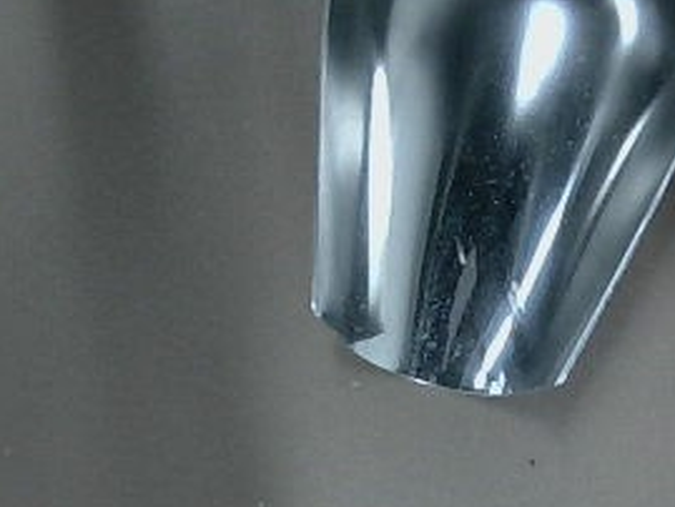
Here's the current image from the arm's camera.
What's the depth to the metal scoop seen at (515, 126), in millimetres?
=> 291 millimetres.
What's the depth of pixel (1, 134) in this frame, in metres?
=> 0.340 metres.
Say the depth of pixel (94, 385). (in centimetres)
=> 33.5 centimetres.
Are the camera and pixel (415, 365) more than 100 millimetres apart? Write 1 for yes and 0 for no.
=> 1
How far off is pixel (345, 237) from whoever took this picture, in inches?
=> 12.1 inches.
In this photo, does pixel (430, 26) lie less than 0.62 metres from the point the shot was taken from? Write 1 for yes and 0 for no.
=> 1
